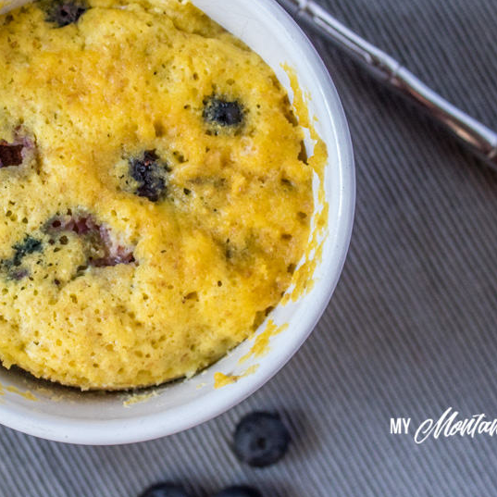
Query: How far away does the fresh blueberry seen at (261, 439) sit from the point where this was shot?
A) 15 cm
B) 59 cm
C) 117 cm
D) 30 cm
Result: D)
Query: What's the range from the camera to pixel (122, 84)?
A) 25 cm
B) 37 cm
C) 56 cm
D) 83 cm
Result: A)
Query: Judging by depth only, is pixel (428, 383) nearer to the viewer than pixel (48, 396)?
A) No
B) Yes
Result: A)
Query: How far back from the lens is the mug rim?
A) 24 cm
B) 5 cm
C) 11 cm
Result: A)
Query: Give the depth of pixel (42, 172) relative to the camera.
A) 25 cm
B) 13 cm
Result: A)
